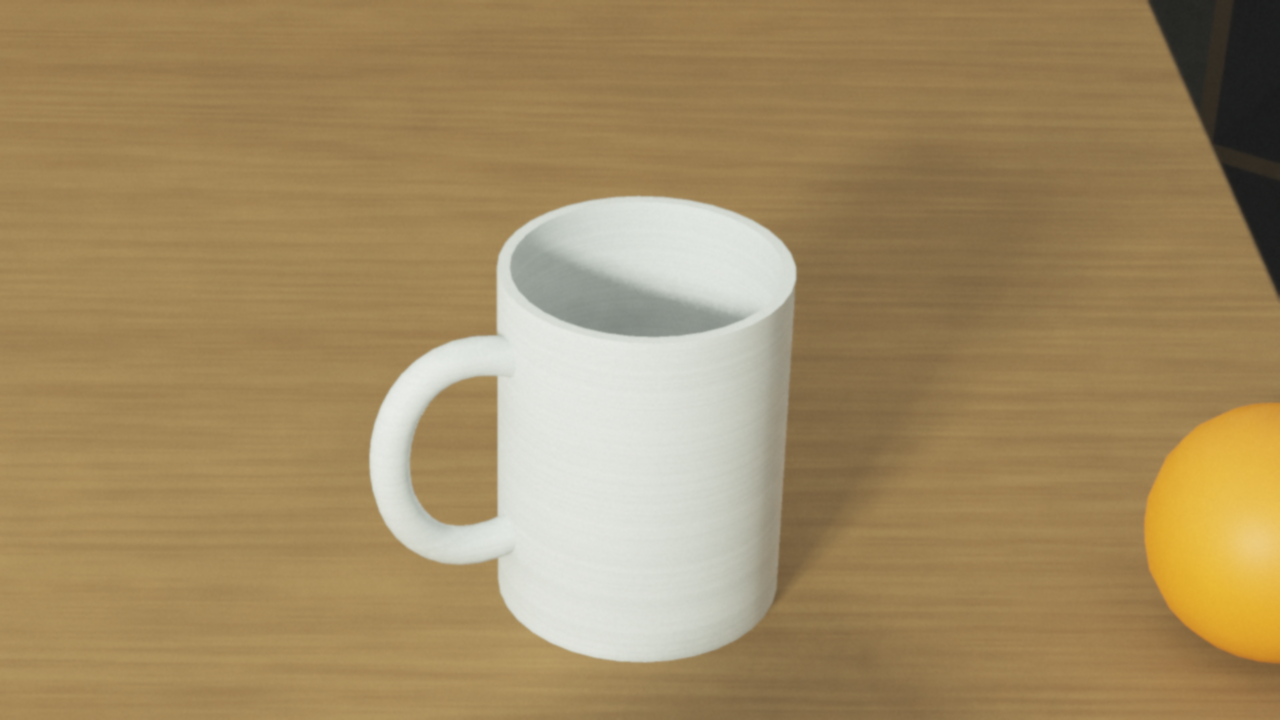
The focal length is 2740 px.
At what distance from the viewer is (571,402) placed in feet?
2.22

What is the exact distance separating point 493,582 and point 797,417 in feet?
0.40

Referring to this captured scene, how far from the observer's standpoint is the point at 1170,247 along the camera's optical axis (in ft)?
2.98

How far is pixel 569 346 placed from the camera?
2.191 ft

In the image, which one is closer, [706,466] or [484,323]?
[706,466]

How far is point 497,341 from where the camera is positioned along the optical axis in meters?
0.69

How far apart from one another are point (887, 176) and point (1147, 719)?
11.77 inches

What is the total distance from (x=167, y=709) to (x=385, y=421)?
9.2 cm

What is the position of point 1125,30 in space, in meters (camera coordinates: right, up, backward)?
(0.187, 0.127, -1.058)

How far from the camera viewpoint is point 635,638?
0.71 meters

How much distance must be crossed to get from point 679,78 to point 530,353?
0.35m

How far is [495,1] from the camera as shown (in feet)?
3.50

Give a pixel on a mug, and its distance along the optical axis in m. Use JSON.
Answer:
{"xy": [621, 428], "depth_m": 0.675}

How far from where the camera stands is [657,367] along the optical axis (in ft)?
2.18

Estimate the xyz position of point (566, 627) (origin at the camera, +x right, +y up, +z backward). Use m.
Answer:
(-0.019, -0.070, -0.712)

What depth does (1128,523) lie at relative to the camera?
2.531 ft

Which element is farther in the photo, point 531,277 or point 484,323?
point 484,323

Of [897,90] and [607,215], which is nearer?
[607,215]
